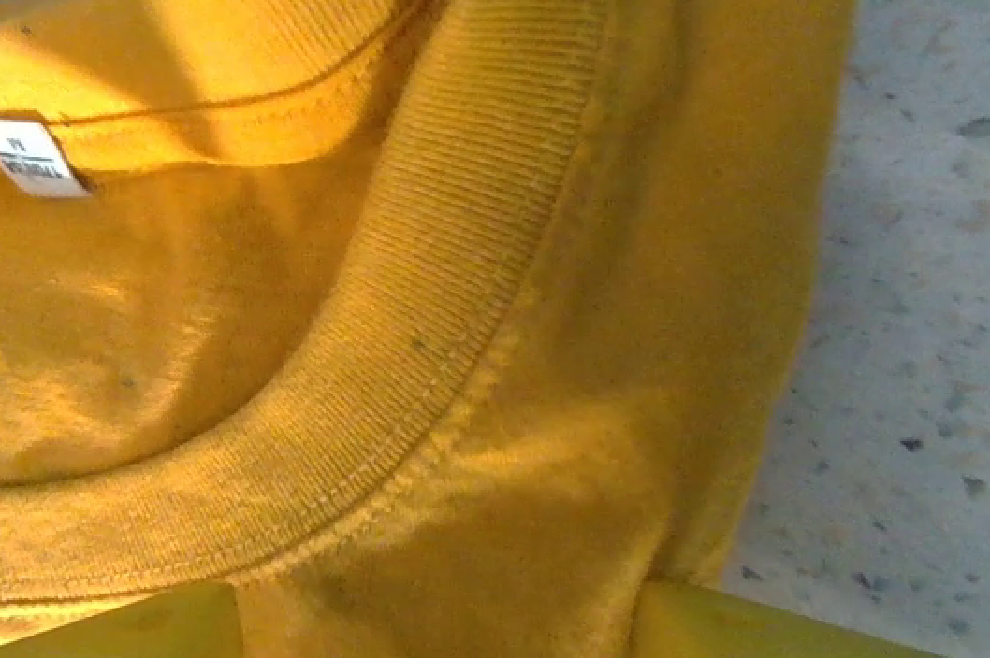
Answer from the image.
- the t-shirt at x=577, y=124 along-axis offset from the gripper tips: 2.2 centimeters
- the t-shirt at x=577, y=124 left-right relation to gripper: Right
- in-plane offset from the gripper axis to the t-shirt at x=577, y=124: Right 1.7 centimeters; up 5.7 centimeters
